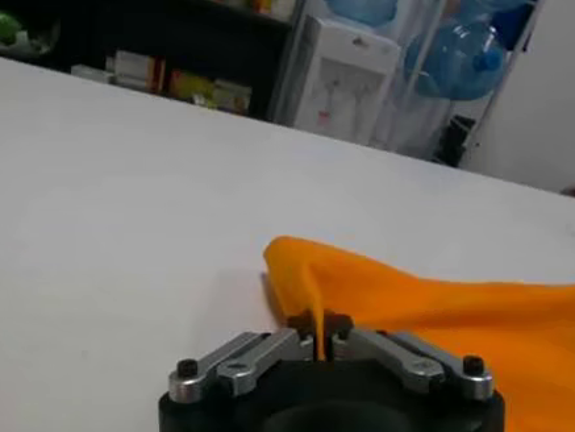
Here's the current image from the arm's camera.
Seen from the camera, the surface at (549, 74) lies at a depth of 195 cm.
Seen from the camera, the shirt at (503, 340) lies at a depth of 28 cm.
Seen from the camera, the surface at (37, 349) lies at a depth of 20 cm.
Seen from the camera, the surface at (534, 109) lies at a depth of 204 cm.
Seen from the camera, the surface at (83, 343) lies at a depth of 21 cm.
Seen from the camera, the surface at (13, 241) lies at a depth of 26 cm.
